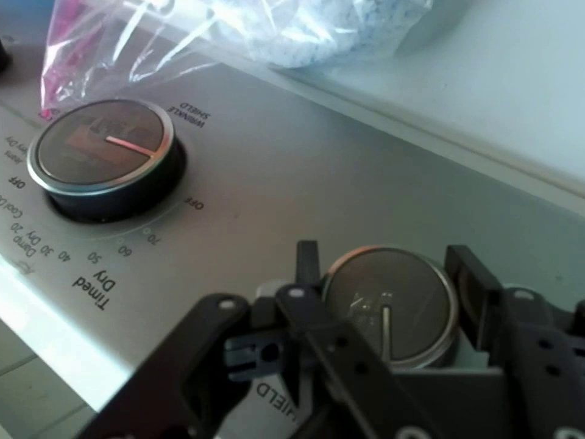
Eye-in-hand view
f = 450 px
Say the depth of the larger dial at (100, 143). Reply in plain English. The larger dial at (100, 143) has a depth from the camera of 0.211 metres.
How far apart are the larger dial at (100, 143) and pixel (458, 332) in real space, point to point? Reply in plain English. The direct distance between the larger dial at (100, 143) and pixel (458, 332) works out to 0.174 metres.
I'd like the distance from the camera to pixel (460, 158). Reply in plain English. The distance between the lens and pixel (460, 158) is 0.227 metres.
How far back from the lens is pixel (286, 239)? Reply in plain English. The distance from the camera to pixel (286, 239) is 0.195 metres.
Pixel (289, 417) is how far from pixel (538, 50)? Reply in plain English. Pixel (538, 50) and pixel (289, 417) are 0.199 metres apart.
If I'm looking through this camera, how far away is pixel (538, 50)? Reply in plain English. The camera is separated from pixel (538, 50) by 0.212 metres.
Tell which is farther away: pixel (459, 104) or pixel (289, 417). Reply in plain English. Seen from the camera, of pixel (459, 104) and pixel (289, 417) the further one is pixel (459, 104).
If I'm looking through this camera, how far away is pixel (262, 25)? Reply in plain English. Pixel (262, 25) appears at a camera distance of 0.263 metres.
